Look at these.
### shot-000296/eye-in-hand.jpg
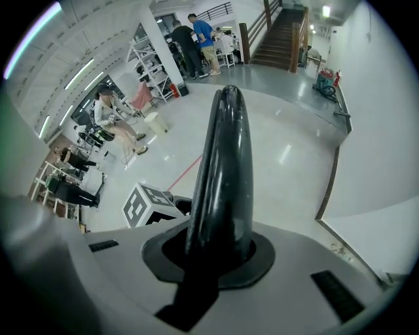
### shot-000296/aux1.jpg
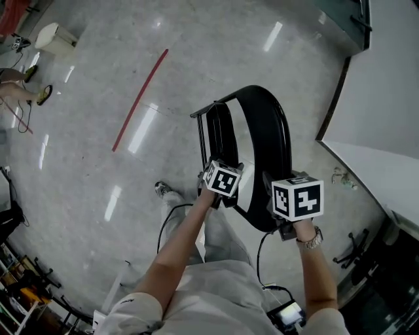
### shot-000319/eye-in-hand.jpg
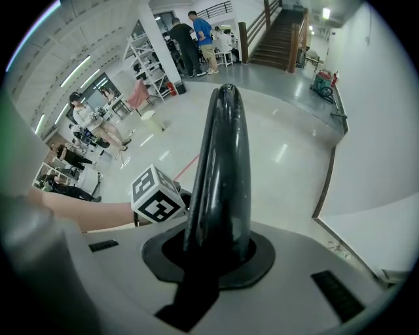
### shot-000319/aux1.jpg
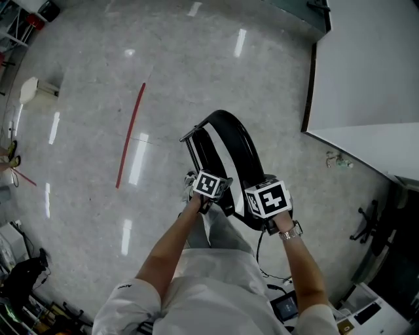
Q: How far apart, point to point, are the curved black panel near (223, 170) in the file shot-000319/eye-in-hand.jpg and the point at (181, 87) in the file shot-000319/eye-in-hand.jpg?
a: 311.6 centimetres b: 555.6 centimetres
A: a
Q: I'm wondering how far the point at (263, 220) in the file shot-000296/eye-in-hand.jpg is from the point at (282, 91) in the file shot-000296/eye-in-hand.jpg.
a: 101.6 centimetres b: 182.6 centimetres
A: b
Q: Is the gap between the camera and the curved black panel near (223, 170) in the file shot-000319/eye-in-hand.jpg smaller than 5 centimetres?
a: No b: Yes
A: a
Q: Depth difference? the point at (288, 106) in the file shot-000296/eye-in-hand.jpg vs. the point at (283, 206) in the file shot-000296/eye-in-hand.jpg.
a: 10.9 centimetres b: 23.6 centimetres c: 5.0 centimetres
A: b
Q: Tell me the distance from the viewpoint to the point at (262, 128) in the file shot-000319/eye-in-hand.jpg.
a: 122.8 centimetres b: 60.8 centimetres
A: a
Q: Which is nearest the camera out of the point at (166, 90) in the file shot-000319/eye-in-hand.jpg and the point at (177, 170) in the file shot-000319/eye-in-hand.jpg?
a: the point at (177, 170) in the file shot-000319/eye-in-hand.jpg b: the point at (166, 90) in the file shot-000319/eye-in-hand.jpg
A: a
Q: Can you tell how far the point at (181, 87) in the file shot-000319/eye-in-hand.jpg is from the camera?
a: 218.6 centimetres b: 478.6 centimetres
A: a
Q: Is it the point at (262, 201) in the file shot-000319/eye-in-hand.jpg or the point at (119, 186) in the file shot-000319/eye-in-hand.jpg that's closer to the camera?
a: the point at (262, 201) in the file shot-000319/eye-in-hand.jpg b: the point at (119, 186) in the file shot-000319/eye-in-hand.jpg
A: a
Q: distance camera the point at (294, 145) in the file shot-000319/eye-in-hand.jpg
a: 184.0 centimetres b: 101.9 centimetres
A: b
